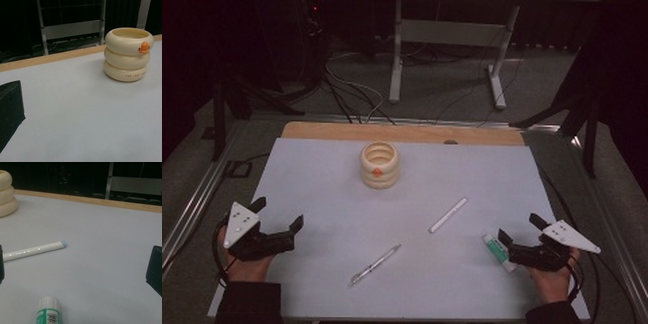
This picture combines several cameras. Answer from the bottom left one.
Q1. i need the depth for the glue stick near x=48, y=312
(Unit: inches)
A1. 5.6in.

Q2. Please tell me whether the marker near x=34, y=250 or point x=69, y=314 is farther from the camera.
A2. The marker near x=34, y=250.

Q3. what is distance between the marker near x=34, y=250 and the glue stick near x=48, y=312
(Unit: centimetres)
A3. 12.3cm.

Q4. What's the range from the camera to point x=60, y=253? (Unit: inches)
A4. 9.9in.

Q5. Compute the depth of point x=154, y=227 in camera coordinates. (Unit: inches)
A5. 12.7in.

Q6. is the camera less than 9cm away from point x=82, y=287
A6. No.

